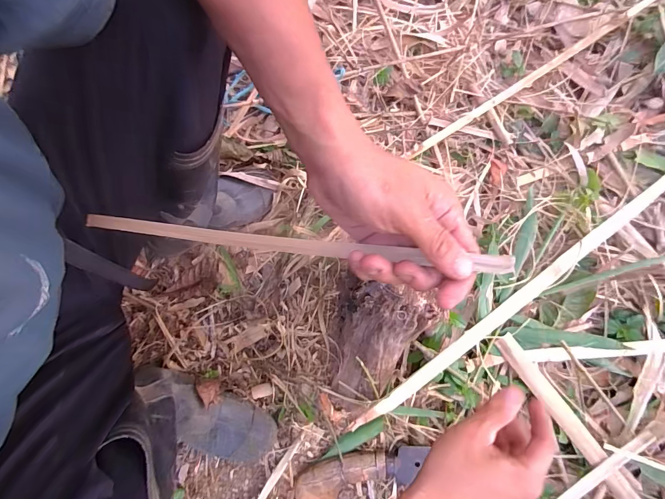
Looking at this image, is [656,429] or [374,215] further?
[656,429]

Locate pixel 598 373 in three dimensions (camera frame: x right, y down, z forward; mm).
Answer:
(479, 224, 669)

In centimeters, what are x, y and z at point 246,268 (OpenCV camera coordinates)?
(-16.3, 3.6, 68.8)

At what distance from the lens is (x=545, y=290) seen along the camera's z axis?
668 mm

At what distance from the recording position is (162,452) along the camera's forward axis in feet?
1.39

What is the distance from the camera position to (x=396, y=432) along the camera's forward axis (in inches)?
25.55

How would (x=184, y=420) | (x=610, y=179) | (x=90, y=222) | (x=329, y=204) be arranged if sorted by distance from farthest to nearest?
(x=610, y=179)
(x=184, y=420)
(x=90, y=222)
(x=329, y=204)

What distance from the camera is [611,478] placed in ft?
2.01

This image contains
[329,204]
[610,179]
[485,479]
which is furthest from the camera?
[610,179]

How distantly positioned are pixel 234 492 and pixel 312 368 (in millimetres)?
240

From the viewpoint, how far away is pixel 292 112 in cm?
24.8

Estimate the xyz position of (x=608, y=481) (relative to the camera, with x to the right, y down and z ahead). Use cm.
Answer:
(45.2, 38.1, 61.1)

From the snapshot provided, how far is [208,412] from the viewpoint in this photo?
569 mm

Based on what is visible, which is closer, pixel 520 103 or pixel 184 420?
pixel 184 420

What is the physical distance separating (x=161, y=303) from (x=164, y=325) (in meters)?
0.04

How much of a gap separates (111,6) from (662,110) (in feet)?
3.50

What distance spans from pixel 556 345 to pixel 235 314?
0.58 m

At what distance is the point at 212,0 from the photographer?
259 millimetres

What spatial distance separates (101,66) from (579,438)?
2.756 ft

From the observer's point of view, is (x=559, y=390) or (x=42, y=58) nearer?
(x=42, y=58)

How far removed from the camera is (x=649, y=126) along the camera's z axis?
835mm

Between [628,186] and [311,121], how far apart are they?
2.673 ft

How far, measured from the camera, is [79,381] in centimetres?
37.0
